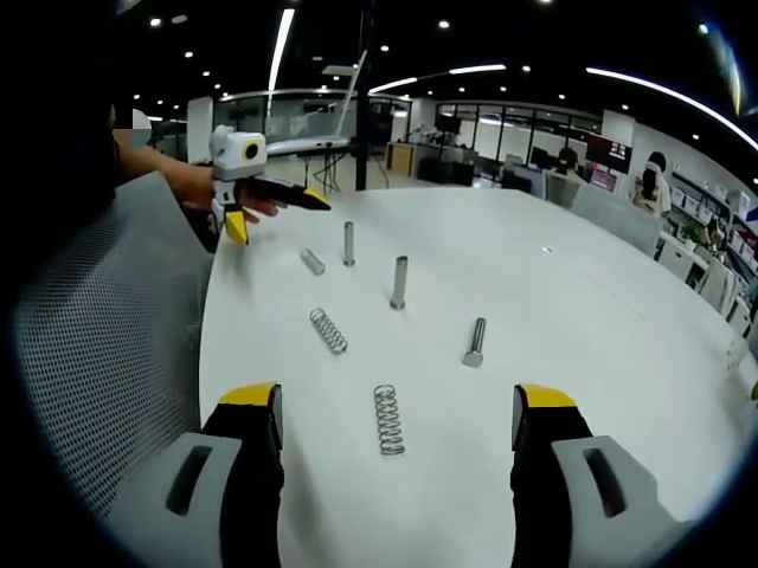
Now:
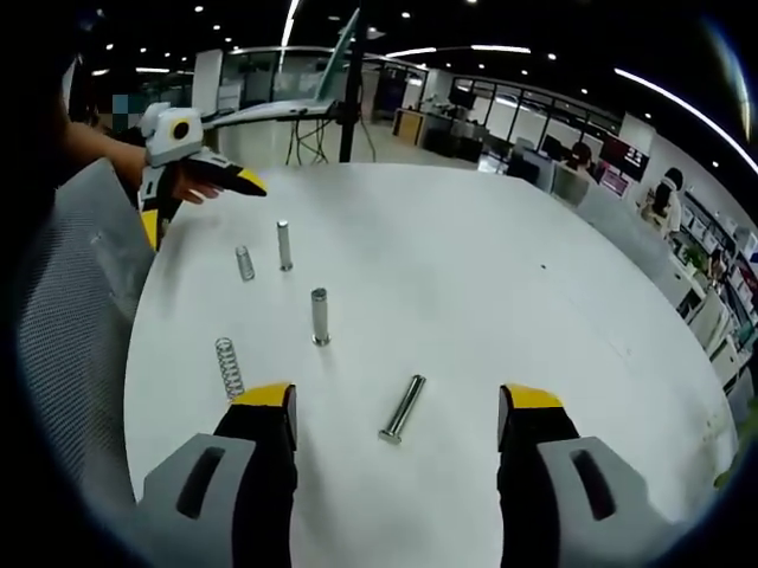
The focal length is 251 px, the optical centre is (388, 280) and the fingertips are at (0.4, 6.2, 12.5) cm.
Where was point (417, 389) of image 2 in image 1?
[482, 326]
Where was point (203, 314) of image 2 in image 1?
[285, 300]
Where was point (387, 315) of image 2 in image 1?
[441, 288]
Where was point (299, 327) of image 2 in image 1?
[374, 300]
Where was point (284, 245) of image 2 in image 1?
[349, 243]
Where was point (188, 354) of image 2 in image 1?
[280, 330]
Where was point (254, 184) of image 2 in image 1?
[318, 199]
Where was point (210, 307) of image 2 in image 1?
[290, 294]
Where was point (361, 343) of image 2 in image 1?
[428, 306]
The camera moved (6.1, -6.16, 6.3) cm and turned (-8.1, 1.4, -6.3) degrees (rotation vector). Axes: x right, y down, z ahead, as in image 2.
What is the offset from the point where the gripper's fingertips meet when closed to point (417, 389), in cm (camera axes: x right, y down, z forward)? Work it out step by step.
In image 1: (482, 326)
Lens distortion: small
Without the rotation = (482, 326) rotated by (8.1, -1.4, 6.3) degrees = (470, 299)
Disparity in y = 299 - 389 = -90 px
Pixels from centre = 299 - 280 = 19 px
Depth = (focal length * move down - pixels from centre * move ahead) / disparity = (251 * (-6.16) - 19 * 6.3) / (-90) = (-1546.16 - 119.7) / (-90) = -1665.86 / (-90) = 18.5 cm
Right of the camera: about 2.3 cm
Down from the camera: about 8.7 cm
Offset = (right, down, depth) - fingertips = (2.3, 8.7, 18.5) - (0.4, 6.2, 12.5) = (1.9, 2.5, 6.0) cm
Would the fingertips close on that exact spot? no
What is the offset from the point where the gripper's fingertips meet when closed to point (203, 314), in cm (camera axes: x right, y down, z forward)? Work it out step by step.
In image 1: (285, 300)
Lens distortion: too large to triangulate
Depth: about 20.1 cm
Right of the camera: about -18.6 cm
Down from the camera: about 3.4 cm
Offset = (right, down, depth) - fingertips = (-18.6, 3.4, 20.1) - (0.4, 6.2, 12.5) = (-19.0, -2.8, 7.6) cm
Would the fingertips close on that exact spot? no
